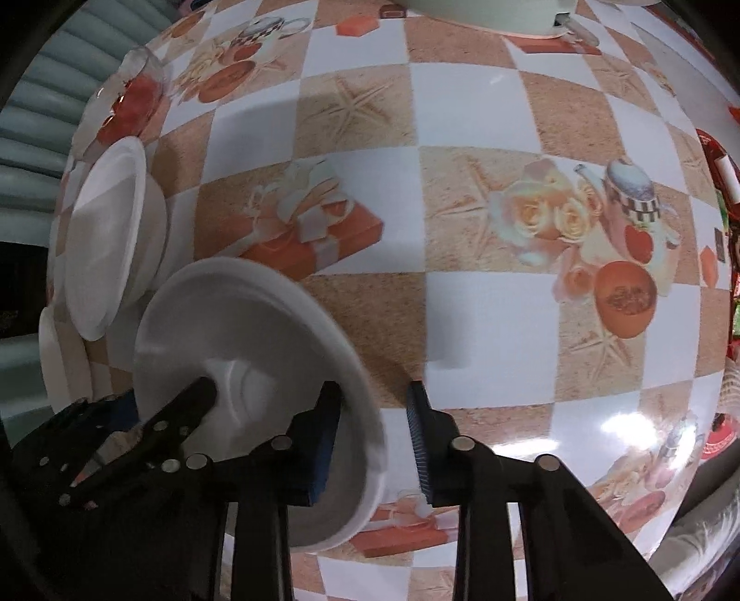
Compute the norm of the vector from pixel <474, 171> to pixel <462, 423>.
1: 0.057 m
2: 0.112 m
2: 0.112 m

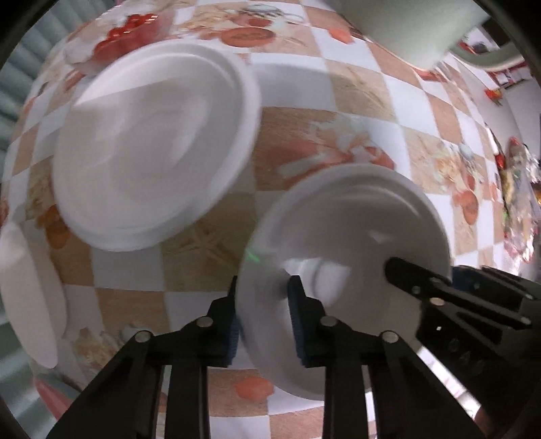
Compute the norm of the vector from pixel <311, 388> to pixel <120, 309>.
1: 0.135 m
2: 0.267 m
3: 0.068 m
1: 0.135 m

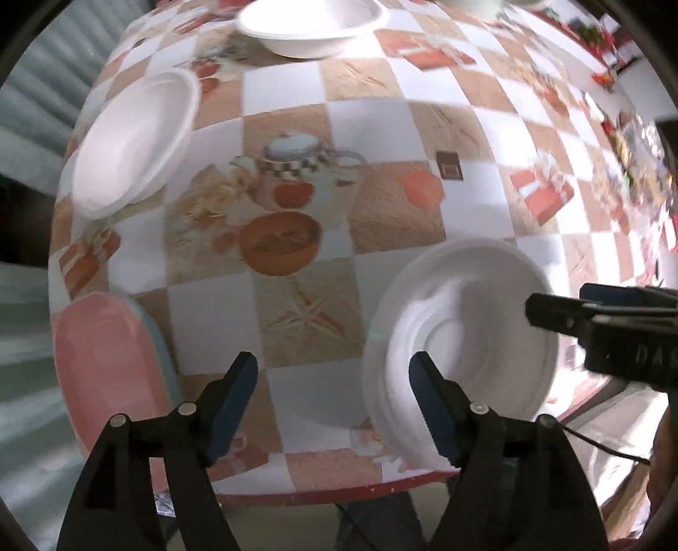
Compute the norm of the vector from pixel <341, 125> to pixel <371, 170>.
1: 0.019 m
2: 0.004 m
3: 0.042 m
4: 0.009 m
3: 0.042 m

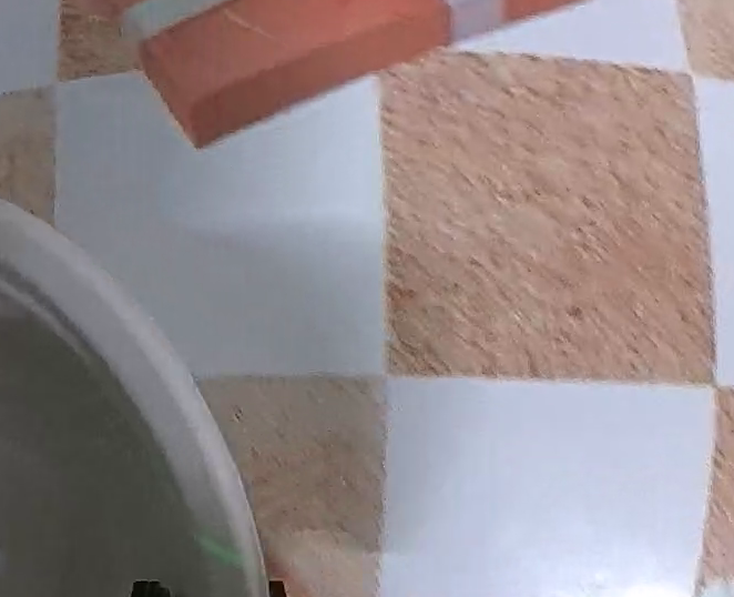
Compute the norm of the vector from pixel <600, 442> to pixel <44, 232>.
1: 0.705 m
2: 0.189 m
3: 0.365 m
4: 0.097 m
4: 0.097 m

